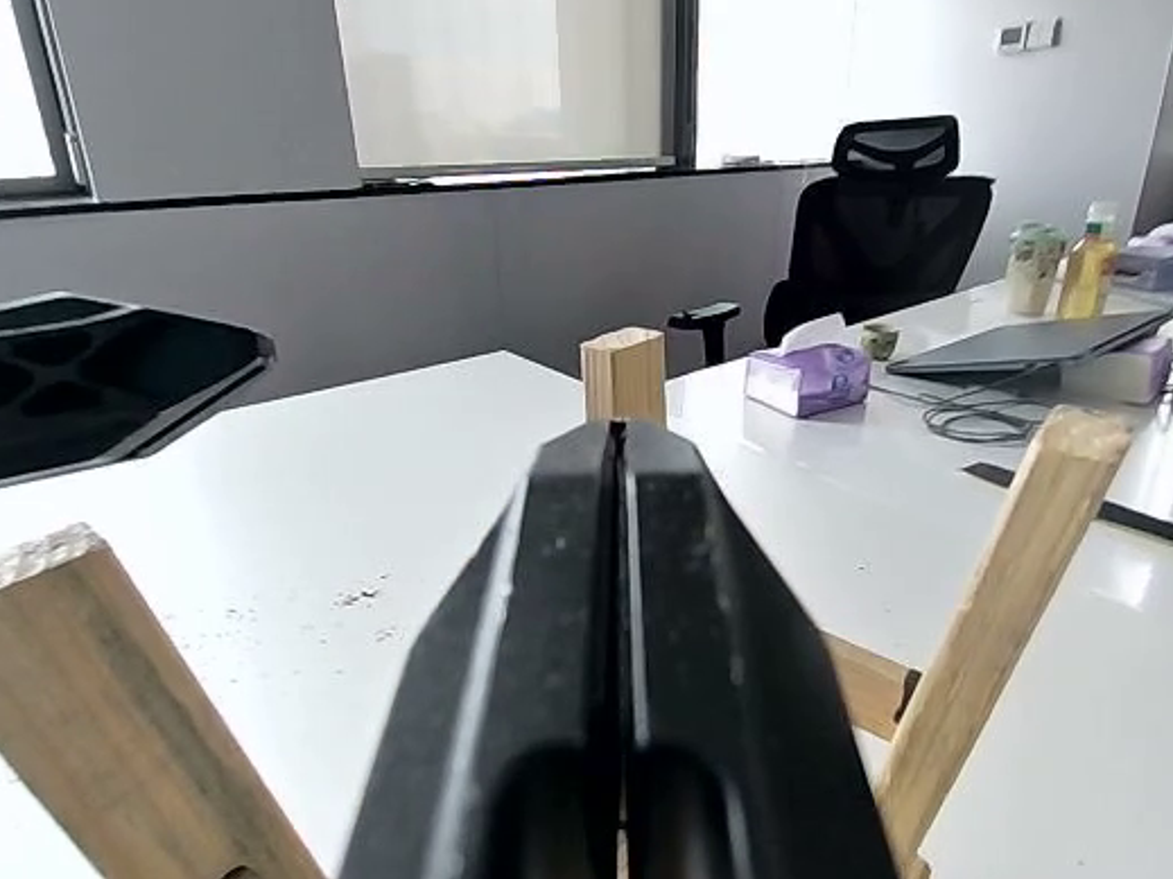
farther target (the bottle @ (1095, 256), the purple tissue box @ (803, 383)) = bottle
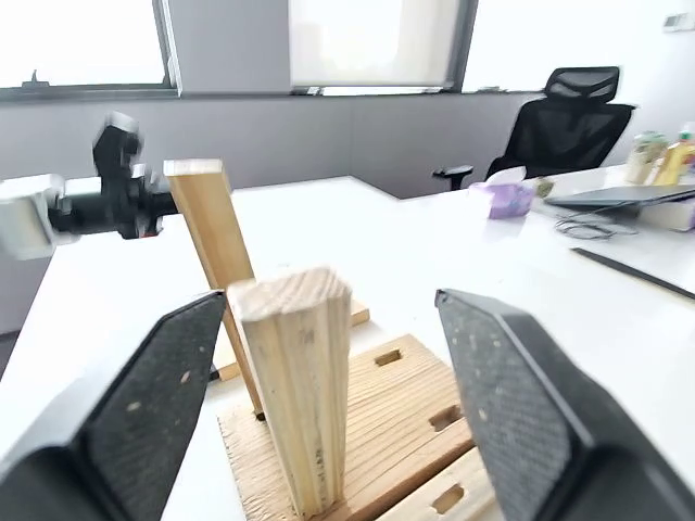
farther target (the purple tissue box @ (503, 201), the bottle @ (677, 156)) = bottle
